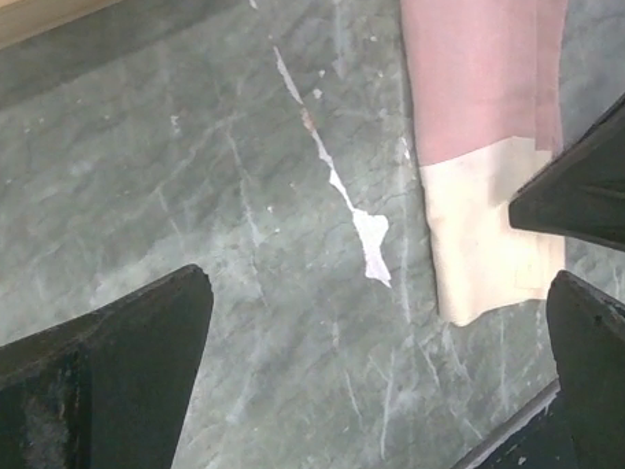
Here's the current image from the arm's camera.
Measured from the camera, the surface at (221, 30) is 0.233 metres away.
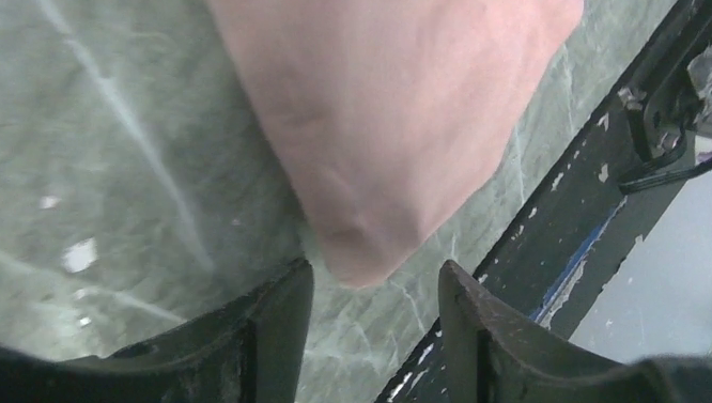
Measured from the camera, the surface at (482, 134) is 0.163 metres away.
